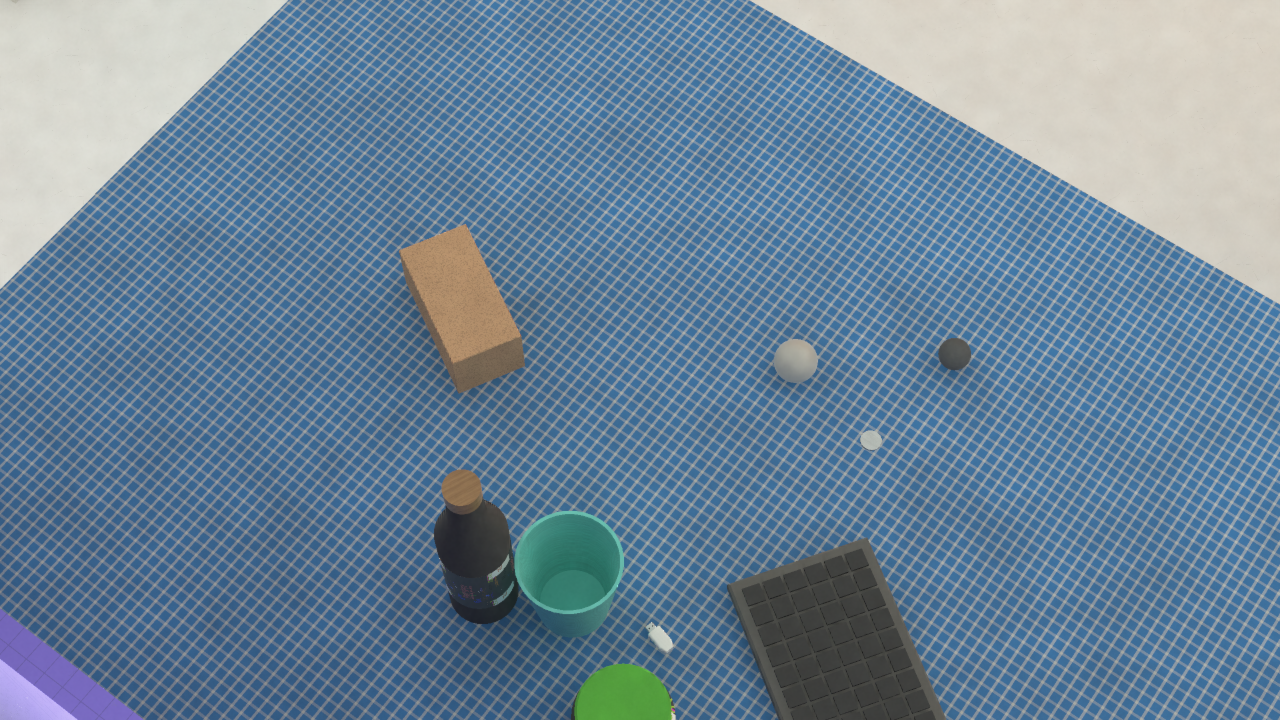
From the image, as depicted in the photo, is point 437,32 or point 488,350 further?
point 437,32

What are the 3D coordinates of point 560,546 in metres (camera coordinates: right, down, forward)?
(-0.067, 0.158, 1.603)

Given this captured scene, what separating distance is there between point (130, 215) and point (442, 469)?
0.41m

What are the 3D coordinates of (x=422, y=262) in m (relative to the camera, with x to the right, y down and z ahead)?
(-0.197, -0.088, 1.712)

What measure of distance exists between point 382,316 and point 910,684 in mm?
587

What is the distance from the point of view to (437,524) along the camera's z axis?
1506 millimetres

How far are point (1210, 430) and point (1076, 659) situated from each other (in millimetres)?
257

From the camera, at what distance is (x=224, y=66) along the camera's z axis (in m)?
1.88

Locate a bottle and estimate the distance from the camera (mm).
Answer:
(475, 551), 1487 mm

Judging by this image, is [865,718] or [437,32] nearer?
[865,718]

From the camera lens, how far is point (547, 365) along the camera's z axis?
1.73m

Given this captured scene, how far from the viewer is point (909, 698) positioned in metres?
1.58

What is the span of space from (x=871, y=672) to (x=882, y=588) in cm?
7.7

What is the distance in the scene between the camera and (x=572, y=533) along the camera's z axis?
158.8 cm

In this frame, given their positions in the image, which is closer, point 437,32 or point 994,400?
point 994,400

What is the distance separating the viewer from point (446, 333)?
1.68 metres

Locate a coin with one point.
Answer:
(870,440)

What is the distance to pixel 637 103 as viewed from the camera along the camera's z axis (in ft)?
6.11

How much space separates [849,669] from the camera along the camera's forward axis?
1.59 meters
